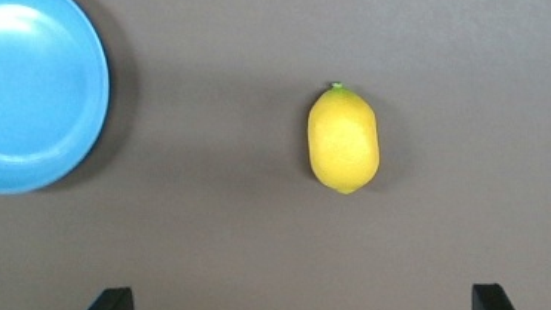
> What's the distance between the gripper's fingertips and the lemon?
29.4 centimetres
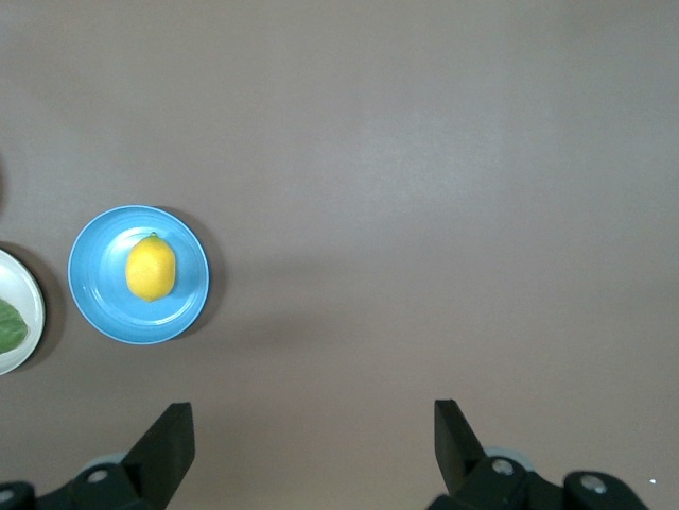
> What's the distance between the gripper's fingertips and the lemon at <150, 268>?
44.2 centimetres
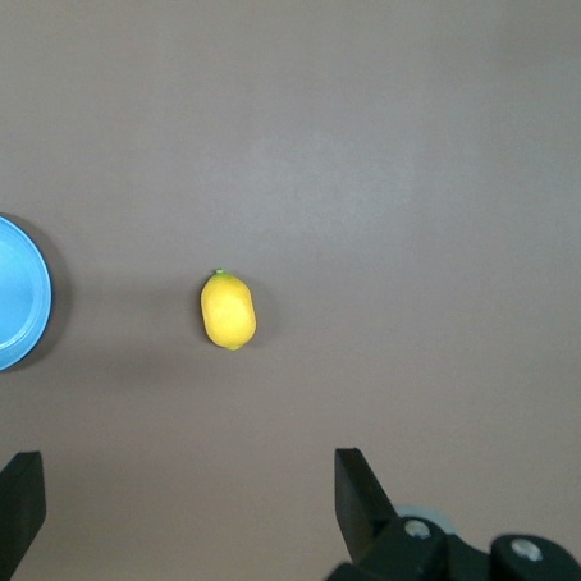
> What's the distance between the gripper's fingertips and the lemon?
37.7 centimetres
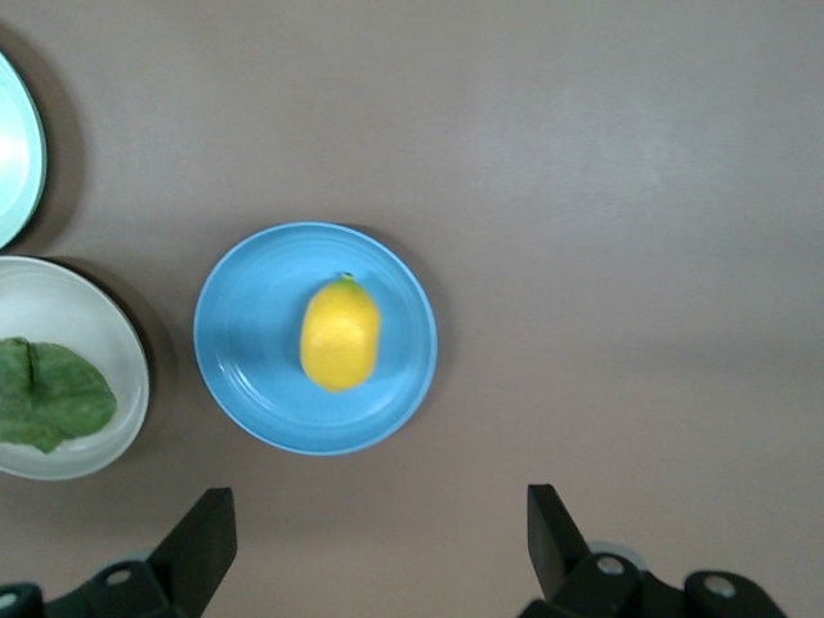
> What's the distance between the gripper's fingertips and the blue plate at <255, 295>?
28.8 centimetres
